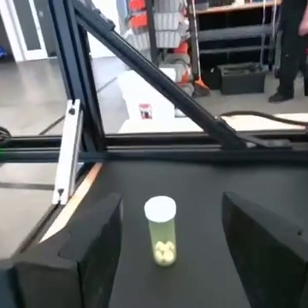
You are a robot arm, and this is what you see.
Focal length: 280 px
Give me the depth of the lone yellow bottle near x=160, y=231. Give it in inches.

9.4

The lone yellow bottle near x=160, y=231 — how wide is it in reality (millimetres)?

22

